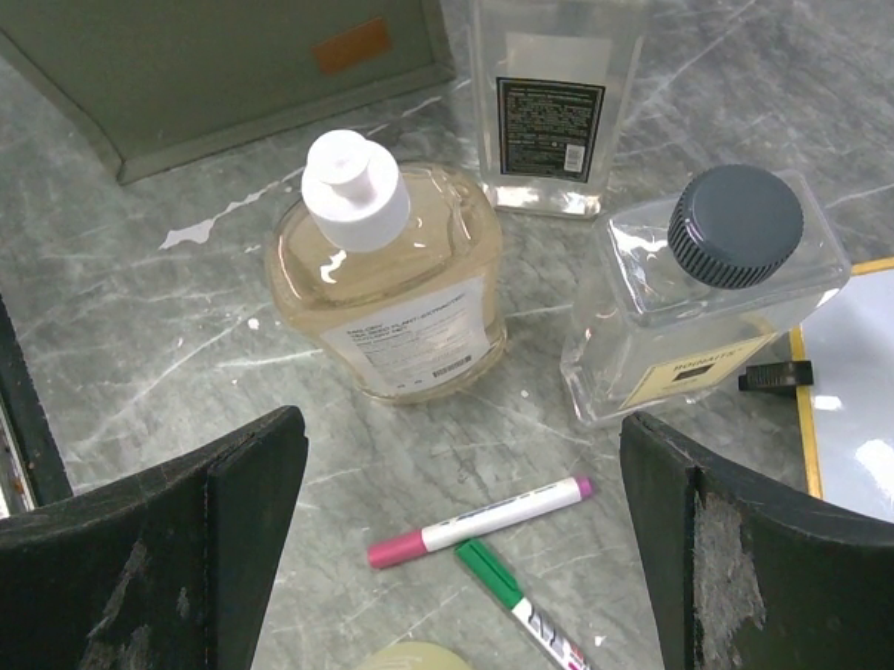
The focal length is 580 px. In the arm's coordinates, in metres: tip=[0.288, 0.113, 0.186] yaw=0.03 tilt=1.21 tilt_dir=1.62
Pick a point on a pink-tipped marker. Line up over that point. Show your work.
Pink-tipped marker: at (554, 496)
Going straight down, the gripper lands at: (497, 486)
Offset right in the picture: about 0.030 m
Offset up in the picture: about -0.007 m
Picture right, in the arm's axes = (cos(yaw), sin(yaw)) = (cos(0.03), sin(0.03)) = (1.000, 0.030)
Picture up, in the arm's axes = (-sin(yaw), cos(yaw)) = (-0.030, 1.000)
Move = offset right * picture right + offset up * picture up = 0.030 * (1.000, 0.030) + (-0.007) * (-0.030, 1.000) = (0.030, -0.006) m
Goal = tip + move = (0.288, 0.113) + (0.030, -0.006) = (0.318, 0.107) m
Distance to move = sqrt(0.030^2 + (-0.006)^2) = 0.031 m
Lined up to begin with (within 0.02 m)? 0.031 >= 0.02, so no
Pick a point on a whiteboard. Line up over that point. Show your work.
Whiteboard: at (874, 413)
Going straight down, the gripper lands at: (497, 486)
Offset right in the picture: about 0.184 m
Offset up in the picture: about 0.028 m
Picture right, in the arm's axes = (cos(yaw), sin(yaw)) = (cos(0.03), sin(0.03)) = (1.000, 0.030)
Picture up, in the arm's axes = (-sin(yaw), cos(yaw)) = (-0.030, 1.000)
Move = offset right * picture right + offset up * picture up = 0.184 * (1.000, 0.030) + 0.028 * (-0.030, 1.000) = (0.183, 0.034) m
Goal = tip + move = (0.288, 0.113) + (0.183, 0.034) = (0.471, 0.147) m
Distance to move = sqrt(0.183^2 + 0.034^2) = 0.186 m
Lined up to begin with (within 0.02 m)? 0.186 >= 0.02, so no
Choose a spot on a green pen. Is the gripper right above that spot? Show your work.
Green pen: at (475, 553)
Going straight down, the gripper lands at: (497, 486)
Offset right in the picture: about -0.011 m
Offset up in the picture: about -0.036 m
Picture right, in the arm's axes = (cos(yaw), sin(yaw)) = (cos(0.03), sin(0.03)) = (1.000, 0.030)
Picture up, in the arm's axes = (-sin(yaw), cos(yaw)) = (-0.030, 1.000)
Move = offset right * picture right + offset up * picture up = -0.011 * (1.000, 0.030) + (-0.036) * (-0.030, 1.000) = (-0.010, -0.036) m
Goal = tip + move = (0.288, 0.113) + (-0.010, -0.036) = (0.278, 0.077) m
Distance to move = sqrt((-0.010)^2 + (-0.036)^2) = 0.037 m
Lined up (within 0.02 m)? 0.037 >= 0.02, so no
